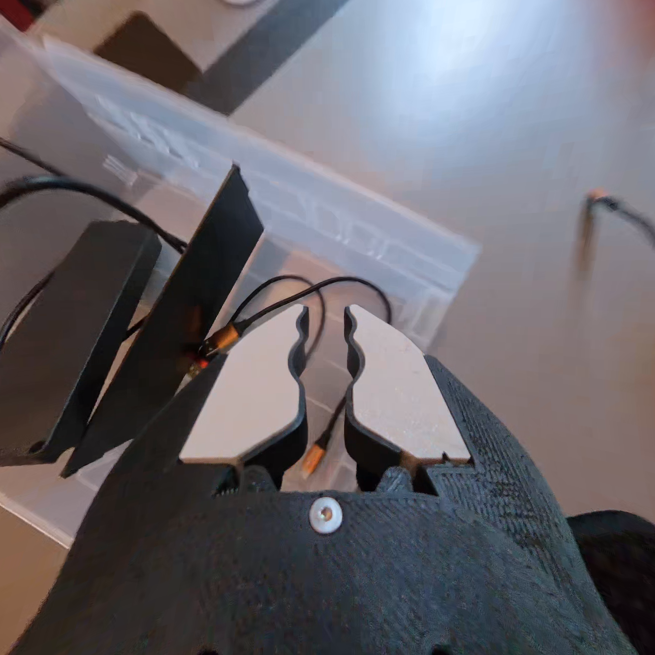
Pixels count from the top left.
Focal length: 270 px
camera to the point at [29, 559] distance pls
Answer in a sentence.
From where the picture was taken, the point at [29, 559] is about 23.3 cm away.
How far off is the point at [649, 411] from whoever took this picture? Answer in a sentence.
From where the picture was taken, the point at [649, 411] is about 21.0 cm away.
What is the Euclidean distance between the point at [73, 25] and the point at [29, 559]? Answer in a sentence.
The point at [29, 559] lies at a distance from the point at [73, 25] of about 47.8 cm.
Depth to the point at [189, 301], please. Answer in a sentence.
Relative to the camera, the point at [189, 301] sits at a depth of 17.9 cm.
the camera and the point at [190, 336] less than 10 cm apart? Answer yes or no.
no
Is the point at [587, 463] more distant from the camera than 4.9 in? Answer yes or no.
yes
